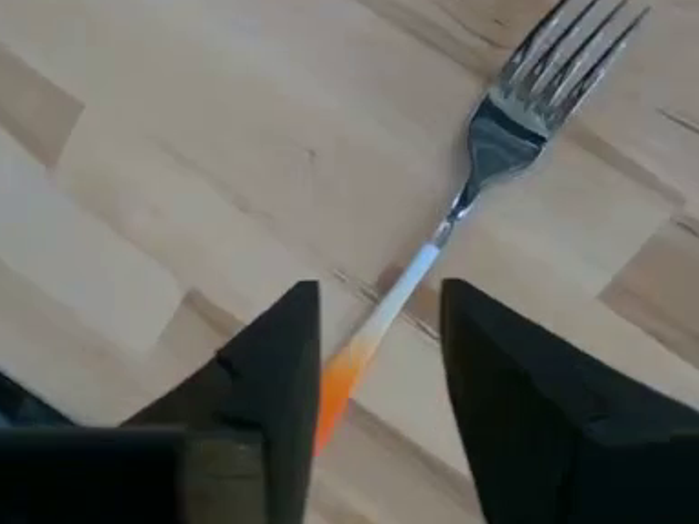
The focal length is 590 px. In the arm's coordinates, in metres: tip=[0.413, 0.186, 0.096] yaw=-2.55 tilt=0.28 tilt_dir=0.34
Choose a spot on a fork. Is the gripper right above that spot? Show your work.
Fork: at (510, 128)
Going straight down, the gripper lands at: (440, 174)
Error right in the image ≈ 0.022 m
Error up in the image ≈ 0.017 m
Image right, in the arm's axes = (cos(yaw), sin(yaw)) = (cos(-2.55), sin(-2.55)) = (-0.830, -0.558)
Image up, in the arm's axes = (-sin(yaw), cos(yaw)) = (0.558, -0.830)
Move = error right × image right + error up × image up = 0.022 × (-0.830, -0.558) + 0.017 × (0.558, -0.830) = (-0.009, -0.026) m
Target = tip + move = (0.413, 0.186) + (-0.009, -0.026) = (0.404, 0.160) m
Distance to move = √((-0.009)² + (-0.026)²) = 0.028 m
Lined up (within 0.02 m)? 0.028 ≥ 0.02, so no
